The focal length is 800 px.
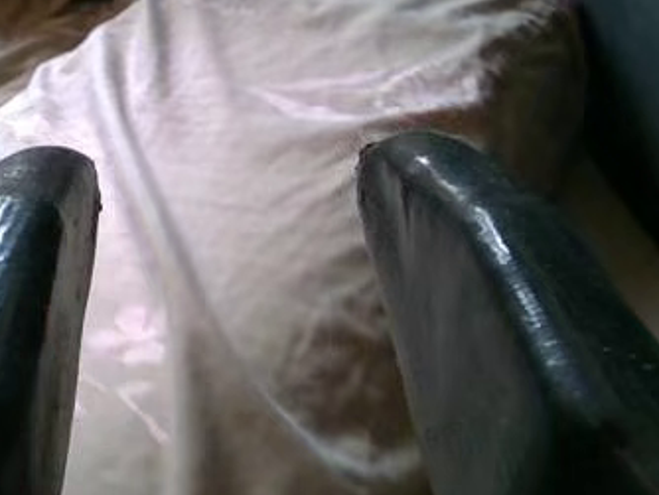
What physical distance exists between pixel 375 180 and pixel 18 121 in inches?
16.06

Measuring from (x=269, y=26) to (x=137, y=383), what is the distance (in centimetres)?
31.0

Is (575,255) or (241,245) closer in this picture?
(575,255)

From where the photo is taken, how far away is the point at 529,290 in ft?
0.221

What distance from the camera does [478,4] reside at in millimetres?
495

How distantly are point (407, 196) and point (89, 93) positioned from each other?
42.1cm

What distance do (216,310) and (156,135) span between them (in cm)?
15.4

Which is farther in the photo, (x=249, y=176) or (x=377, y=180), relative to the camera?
(x=249, y=176)

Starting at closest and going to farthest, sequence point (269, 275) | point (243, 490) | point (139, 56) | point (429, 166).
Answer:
point (429, 166), point (243, 490), point (269, 275), point (139, 56)

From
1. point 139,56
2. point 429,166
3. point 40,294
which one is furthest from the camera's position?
point 139,56

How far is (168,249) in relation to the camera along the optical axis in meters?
0.337

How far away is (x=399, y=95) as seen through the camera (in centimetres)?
43.0

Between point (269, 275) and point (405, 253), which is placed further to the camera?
point (269, 275)

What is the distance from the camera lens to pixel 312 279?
327mm

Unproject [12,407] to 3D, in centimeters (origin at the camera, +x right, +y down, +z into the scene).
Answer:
(-2.4, 1.2, 5.6)

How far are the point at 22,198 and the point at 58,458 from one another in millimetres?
25

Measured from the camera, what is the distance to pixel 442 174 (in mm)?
84

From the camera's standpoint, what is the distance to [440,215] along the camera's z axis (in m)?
0.080

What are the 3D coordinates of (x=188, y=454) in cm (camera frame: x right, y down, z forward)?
(-4.7, 6.8, 25.9)

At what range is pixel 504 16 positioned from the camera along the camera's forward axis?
1.606 feet

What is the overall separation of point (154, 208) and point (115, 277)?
1.81 inches

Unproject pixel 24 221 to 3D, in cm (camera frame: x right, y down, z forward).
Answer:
(-2.8, -0.2, 6.9)

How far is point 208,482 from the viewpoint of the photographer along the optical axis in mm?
254
